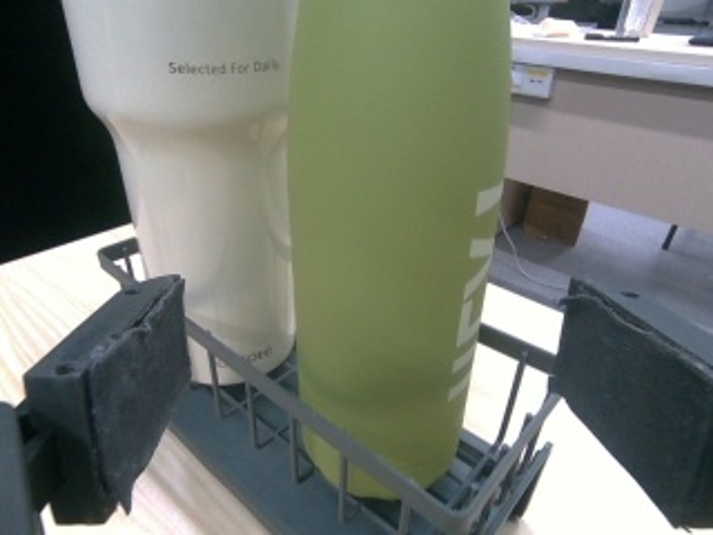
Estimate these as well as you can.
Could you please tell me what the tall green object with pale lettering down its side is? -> A bottle.
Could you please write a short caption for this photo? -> Two drink containers stand in a dark rack on a wooden surface, seen between a gripper's padded jaws.
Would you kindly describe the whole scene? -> A green bottle and a cream tumbler stand side by side in a dark wire-style rack on a light wood-grain surface. The black padded jaws of a gripper reach in from the left and right edges. Behind them is what looks like an office, with a white-topped desk and a grey floor.
Which has the larger distance to the camera, pixel (531, 146) or the cream tumbler at pixel (194, 168)? -> Of pixel (531, 146) and the cream tumbler at pixel (194, 168), the one sitting further away is pixel (531, 146).
